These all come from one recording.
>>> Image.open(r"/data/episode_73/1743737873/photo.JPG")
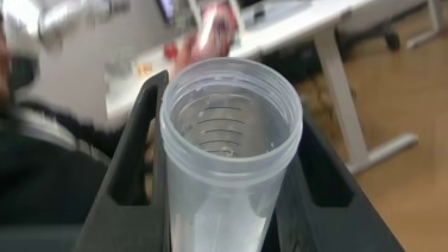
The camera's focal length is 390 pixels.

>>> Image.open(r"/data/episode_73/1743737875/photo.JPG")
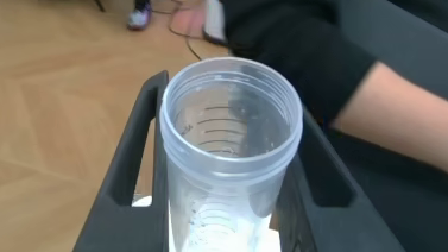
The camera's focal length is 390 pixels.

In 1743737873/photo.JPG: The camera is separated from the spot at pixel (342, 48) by 3.06 meters.
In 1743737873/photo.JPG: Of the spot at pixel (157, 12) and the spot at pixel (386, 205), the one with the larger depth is the spot at pixel (157, 12).
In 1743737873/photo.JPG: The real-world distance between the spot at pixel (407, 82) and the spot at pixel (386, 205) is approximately 1.13 meters.
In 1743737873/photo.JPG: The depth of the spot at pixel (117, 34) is 2.76 meters.
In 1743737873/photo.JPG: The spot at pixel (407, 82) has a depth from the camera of 2.36 meters.
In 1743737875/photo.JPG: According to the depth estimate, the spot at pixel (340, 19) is 0.53 meters from the camera.
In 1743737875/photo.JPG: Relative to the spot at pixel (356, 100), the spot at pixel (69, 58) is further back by 1.20 meters.
